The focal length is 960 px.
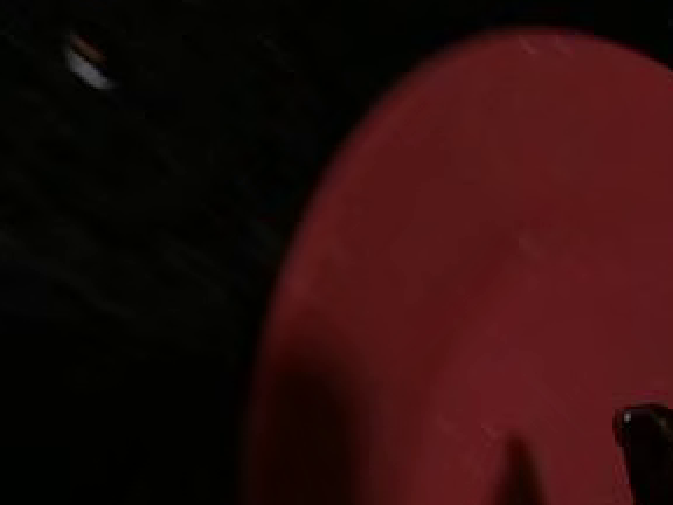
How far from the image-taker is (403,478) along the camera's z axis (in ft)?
0.414

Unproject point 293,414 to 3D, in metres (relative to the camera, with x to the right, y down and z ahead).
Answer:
(-0.005, 0.019, 0.107)

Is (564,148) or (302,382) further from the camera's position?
(564,148)

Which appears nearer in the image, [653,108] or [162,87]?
[162,87]

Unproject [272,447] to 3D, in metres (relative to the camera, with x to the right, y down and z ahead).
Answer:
(-0.007, 0.021, 0.102)

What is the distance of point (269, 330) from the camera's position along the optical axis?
0.361 feet

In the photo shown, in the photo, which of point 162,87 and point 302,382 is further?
point 162,87

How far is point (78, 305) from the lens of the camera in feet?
0.401

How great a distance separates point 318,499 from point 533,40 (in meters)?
0.095

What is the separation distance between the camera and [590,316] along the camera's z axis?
0.173 meters

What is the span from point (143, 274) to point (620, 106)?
0.330 feet

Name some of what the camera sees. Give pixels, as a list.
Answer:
- pink plate (604, 478)

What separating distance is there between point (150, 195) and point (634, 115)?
3.90 inches

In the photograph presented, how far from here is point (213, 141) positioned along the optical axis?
145mm

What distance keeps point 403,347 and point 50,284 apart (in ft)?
0.155

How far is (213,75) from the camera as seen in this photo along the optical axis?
150 mm

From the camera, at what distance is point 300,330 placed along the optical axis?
0.113 meters

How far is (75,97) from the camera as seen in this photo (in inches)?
5.26
